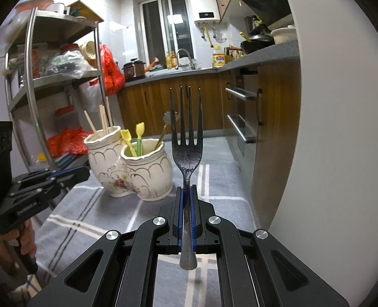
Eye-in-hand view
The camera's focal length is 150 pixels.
closest between the cream ceramic two-pot holder near x=128, y=169 and the surface at x=211, y=86 = the cream ceramic two-pot holder near x=128, y=169
the surface at x=162, y=175-the steel fork near x=187, y=149 closer to camera = the steel fork near x=187, y=149
depth reading for the surface at x=159, y=47 = 1851 millimeters
more remote of the surface at x=261, y=38 and the surface at x=119, y=167 = the surface at x=261, y=38
the surface at x=199, y=45 depth (from camera) = 1715 millimeters
lens-to-surface at x=166, y=180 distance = 267 millimeters
the cream ceramic two-pot holder near x=128, y=169–the surface at x=159, y=47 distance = 2302 millimeters
Euclidean distance the steel fork near x=187, y=149 to the surface at x=261, y=38 = 1058 millimeters
